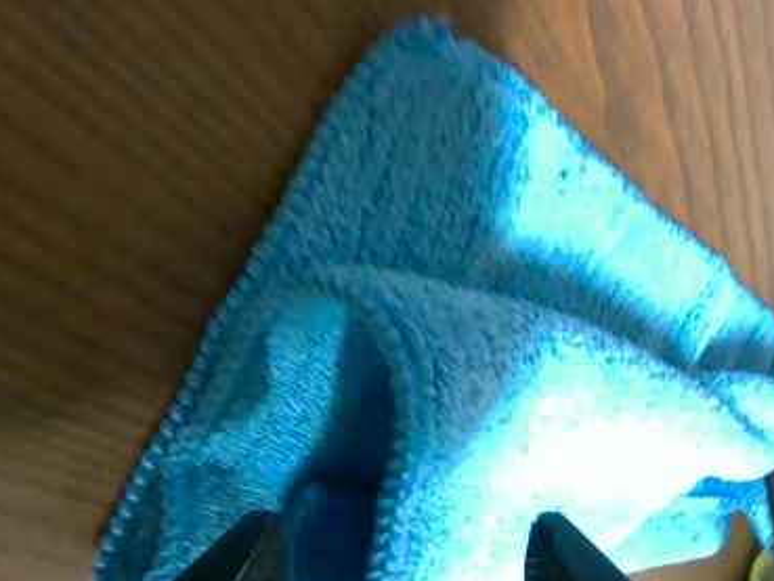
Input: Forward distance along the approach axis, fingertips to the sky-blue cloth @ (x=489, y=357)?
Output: Something like 0.033 m.
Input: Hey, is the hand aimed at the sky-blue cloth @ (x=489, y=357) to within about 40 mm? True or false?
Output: true
